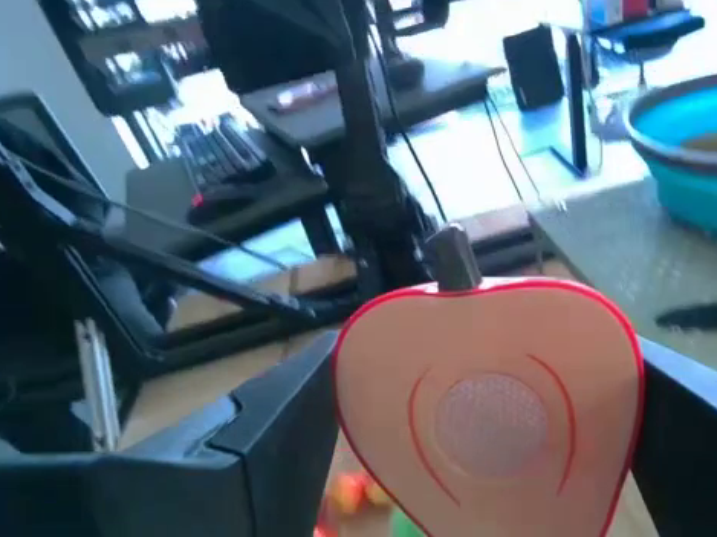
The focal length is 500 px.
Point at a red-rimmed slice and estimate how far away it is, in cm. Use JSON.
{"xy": [489, 378], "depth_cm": 8.7}
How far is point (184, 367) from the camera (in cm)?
63.3
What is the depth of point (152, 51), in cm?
21.3
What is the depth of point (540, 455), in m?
0.088
